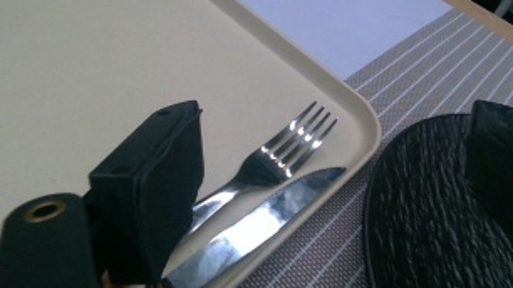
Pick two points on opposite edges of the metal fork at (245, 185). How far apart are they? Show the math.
True span ≈ 9.5 cm
Edge pixels: (190, 231), (329, 116)
Apparent span = √((329 - 190)² + (231 - 116)²) = 180 px
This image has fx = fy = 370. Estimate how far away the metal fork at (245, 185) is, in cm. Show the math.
Depth = focal length × true span / apparent span = 370 × 9.5 / 180 = 19.5 cm
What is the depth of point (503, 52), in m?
0.368
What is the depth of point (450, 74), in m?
0.314
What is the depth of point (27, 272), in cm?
4.7
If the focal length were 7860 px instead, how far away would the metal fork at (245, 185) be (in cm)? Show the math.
Depth = focal length × true span / apparent span = 7860 × 9.5 / 180 = 414.8 cm
